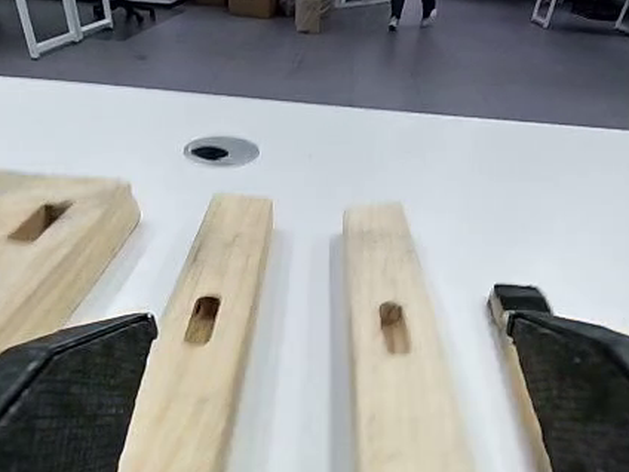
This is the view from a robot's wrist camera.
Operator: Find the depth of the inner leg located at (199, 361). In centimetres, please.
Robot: approximately 16.8 cm
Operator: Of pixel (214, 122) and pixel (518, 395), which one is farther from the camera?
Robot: pixel (214, 122)
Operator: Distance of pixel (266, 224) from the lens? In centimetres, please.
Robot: approximately 25.3 cm
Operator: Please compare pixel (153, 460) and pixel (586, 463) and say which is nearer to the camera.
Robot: pixel (586, 463)
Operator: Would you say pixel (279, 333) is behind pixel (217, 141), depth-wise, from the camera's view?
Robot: no
